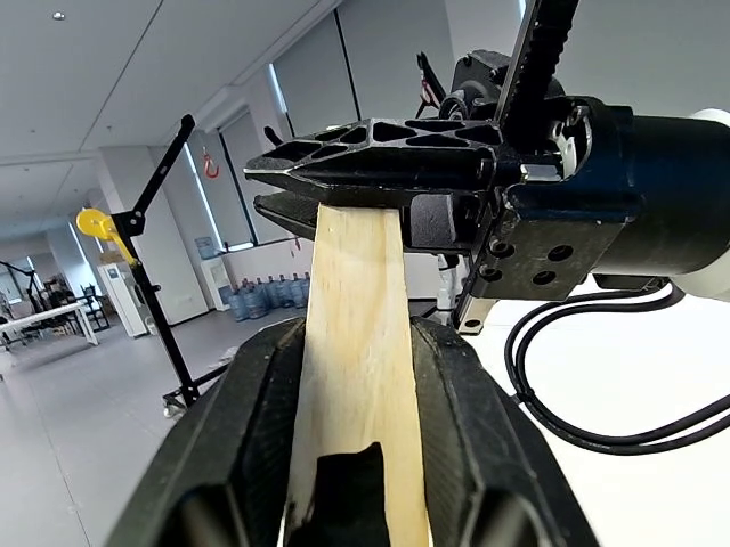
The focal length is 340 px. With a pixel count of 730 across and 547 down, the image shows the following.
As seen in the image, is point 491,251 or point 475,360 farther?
point 491,251

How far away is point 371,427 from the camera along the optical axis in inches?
2.97

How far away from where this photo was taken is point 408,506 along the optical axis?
68 millimetres

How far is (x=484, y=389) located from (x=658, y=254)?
103mm

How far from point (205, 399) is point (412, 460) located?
42 millimetres

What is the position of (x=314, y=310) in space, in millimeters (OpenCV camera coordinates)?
(-14, 3, 93)

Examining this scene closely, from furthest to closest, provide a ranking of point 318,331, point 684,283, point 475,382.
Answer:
point 684,283
point 318,331
point 475,382

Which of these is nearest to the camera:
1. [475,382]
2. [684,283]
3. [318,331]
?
[475,382]

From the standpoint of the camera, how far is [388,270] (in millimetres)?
99

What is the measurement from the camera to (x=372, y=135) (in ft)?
0.35

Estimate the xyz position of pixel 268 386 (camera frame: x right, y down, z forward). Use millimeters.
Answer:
(-18, 16, 63)

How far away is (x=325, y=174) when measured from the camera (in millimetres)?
104

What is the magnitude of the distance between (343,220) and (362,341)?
3.8cm

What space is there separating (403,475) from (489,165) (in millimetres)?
88

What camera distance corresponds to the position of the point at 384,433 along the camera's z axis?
0.07 metres

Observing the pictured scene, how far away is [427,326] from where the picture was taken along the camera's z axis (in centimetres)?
8.5

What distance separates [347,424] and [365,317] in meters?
0.03

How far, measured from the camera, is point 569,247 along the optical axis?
0.10 meters

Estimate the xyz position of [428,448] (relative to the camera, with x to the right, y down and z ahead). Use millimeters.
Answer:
(12, 30, 68)

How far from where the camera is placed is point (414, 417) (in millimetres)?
76

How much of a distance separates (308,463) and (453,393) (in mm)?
33

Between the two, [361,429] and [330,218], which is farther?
[330,218]
